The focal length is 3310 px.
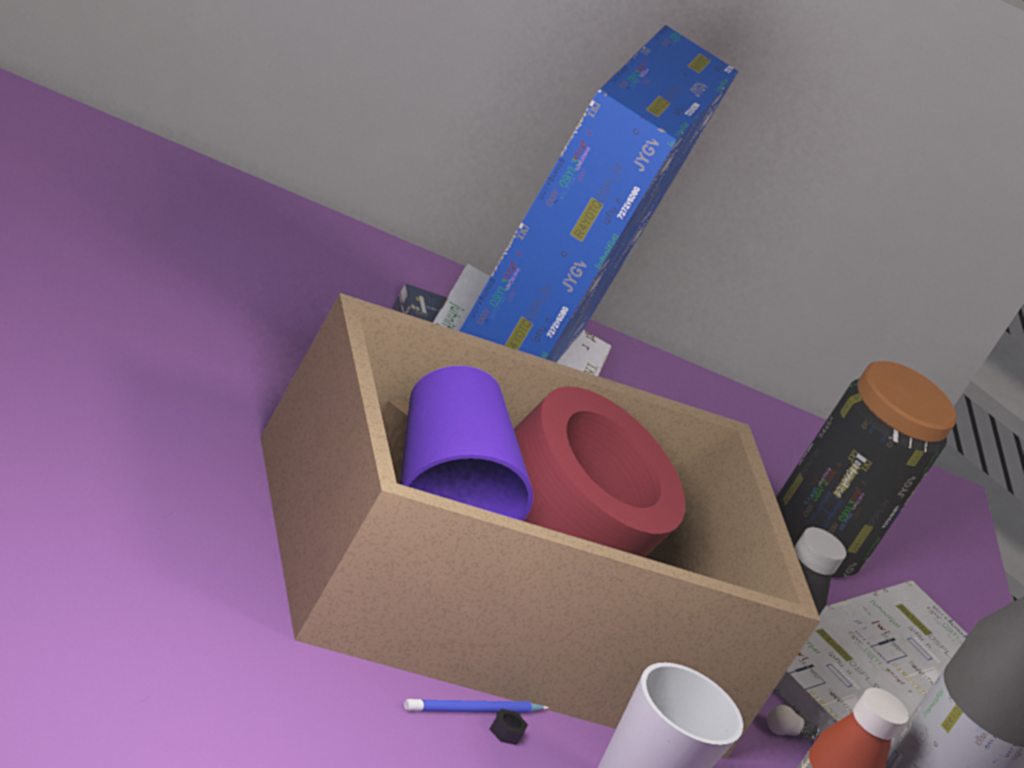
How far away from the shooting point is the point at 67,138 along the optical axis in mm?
2311

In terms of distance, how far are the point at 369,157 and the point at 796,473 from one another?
465 mm

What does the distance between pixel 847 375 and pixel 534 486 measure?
2.325 ft

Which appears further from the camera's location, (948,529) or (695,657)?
(948,529)

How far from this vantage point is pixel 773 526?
6.860ft

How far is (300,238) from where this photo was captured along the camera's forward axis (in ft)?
7.72

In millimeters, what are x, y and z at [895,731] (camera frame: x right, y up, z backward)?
(226, -204, -1949)

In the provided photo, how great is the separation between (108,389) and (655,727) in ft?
1.39

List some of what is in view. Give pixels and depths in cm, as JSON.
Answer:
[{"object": "nut", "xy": [508, 726], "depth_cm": 198.0}, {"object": "pen", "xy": [470, 706], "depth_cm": 198.6}]

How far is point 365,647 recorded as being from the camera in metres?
1.98

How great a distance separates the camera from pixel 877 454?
7.432ft

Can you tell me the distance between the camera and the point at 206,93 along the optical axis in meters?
2.54

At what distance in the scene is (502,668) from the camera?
200.6 centimetres

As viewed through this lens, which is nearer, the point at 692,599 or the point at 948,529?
the point at 692,599

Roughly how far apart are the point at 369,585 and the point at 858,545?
48.3 cm

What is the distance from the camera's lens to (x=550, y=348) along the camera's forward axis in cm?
216.8

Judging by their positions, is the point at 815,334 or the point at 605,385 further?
the point at 815,334

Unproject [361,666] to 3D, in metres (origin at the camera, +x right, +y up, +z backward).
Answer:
(-0.090, -0.168, -1.976)
